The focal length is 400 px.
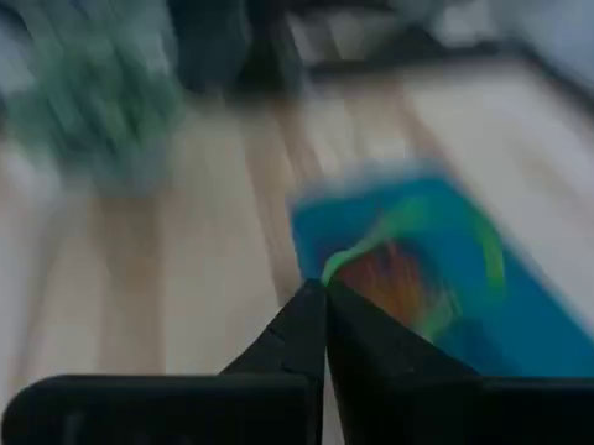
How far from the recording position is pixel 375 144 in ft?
1.323

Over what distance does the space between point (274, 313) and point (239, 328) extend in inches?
1.03

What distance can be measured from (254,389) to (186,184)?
0.343 m

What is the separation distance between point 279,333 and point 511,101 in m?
0.478

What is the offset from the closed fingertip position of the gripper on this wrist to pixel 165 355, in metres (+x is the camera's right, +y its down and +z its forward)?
(-0.095, 0.068, 0.153)

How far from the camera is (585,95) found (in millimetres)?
463

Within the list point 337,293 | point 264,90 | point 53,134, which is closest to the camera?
point 337,293

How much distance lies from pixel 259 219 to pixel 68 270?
152mm

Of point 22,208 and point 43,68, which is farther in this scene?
point 22,208

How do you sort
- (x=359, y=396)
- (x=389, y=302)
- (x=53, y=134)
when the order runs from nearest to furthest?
1. (x=359, y=396)
2. (x=389, y=302)
3. (x=53, y=134)

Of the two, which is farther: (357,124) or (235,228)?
(357,124)

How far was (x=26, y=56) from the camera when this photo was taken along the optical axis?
28.0 centimetres

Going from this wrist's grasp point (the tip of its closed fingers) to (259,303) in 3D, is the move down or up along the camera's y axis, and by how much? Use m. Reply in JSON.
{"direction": "down", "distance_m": 0.039}

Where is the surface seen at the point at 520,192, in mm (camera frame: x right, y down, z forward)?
(200, -27, 365)

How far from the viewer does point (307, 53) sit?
0.505m

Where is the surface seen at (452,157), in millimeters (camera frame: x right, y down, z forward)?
(150, -63, 392)

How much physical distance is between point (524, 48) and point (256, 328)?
1.665 ft

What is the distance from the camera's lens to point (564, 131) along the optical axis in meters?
0.422

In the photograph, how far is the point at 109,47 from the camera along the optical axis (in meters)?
0.289

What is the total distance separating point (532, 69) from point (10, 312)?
0.593 metres

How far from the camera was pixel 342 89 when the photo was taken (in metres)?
0.463

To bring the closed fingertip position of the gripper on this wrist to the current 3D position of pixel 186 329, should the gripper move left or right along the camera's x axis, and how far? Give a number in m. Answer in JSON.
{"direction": "left", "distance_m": 0.084}

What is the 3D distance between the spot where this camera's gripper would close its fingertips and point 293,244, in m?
0.209

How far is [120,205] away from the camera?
1.125 feet

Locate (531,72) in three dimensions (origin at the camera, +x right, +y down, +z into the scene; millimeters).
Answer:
(285, -183, 495)

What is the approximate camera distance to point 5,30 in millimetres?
289

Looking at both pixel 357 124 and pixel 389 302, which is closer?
pixel 389 302
